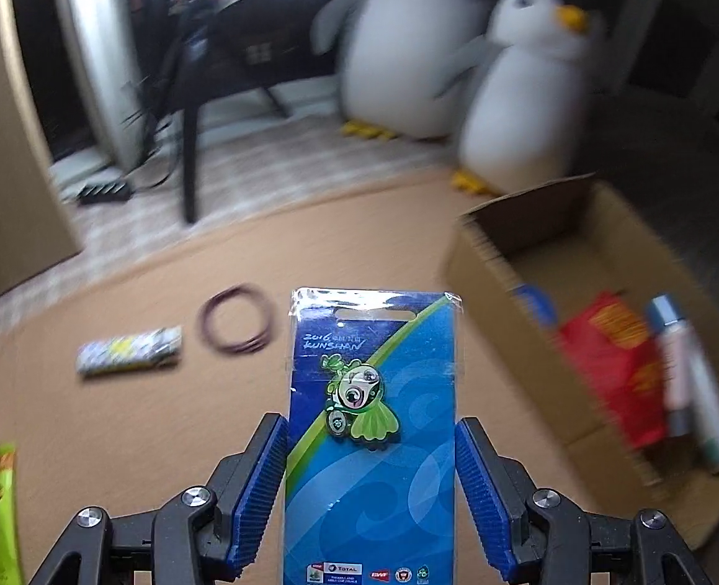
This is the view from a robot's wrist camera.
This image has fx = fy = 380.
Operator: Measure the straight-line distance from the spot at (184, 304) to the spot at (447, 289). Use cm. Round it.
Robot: I get 19 cm.
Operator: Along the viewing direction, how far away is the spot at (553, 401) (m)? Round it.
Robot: The spot at (553, 401) sits about 0.20 m away.
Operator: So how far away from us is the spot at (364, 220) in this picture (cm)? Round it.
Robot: I'd estimate 32 cm.
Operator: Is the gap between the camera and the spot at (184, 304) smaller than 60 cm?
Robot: Yes
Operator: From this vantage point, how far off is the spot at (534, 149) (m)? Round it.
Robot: It's roughly 0.29 m from the lens.
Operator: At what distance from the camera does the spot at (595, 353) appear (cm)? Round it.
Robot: Around 21 cm.
